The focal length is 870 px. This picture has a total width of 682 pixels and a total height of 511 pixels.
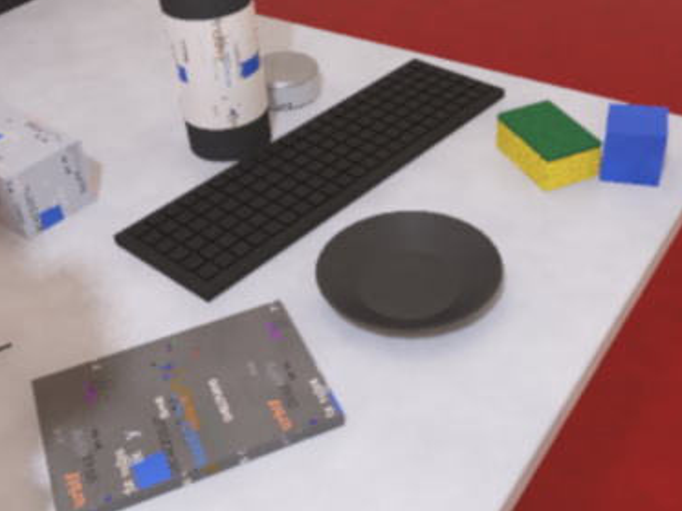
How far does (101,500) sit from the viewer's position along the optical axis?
57.1 centimetres

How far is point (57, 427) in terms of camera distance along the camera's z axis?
622 mm

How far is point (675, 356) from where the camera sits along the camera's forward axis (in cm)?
173.5

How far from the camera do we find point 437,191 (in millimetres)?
835

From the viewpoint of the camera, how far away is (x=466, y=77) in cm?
98.0

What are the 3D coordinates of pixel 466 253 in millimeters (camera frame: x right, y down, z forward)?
(108, -2, 740)

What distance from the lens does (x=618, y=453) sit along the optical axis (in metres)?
1.563

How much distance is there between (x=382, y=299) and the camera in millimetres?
714

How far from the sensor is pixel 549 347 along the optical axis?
2.178 ft

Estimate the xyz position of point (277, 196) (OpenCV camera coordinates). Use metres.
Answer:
(-0.059, -0.055, 0.817)

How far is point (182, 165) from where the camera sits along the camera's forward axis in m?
0.903

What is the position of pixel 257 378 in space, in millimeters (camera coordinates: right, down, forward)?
(-61, 91, 645)
